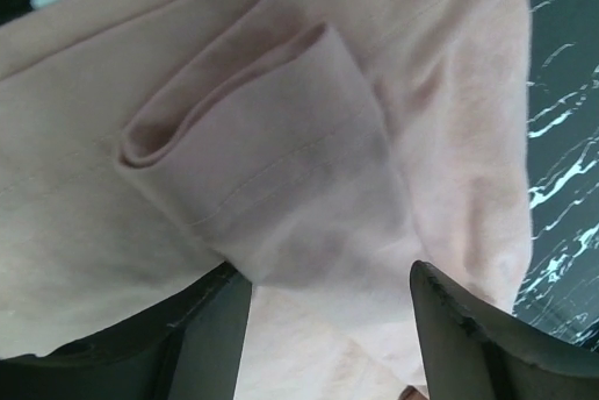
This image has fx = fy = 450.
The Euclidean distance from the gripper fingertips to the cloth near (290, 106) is 0.06 m.
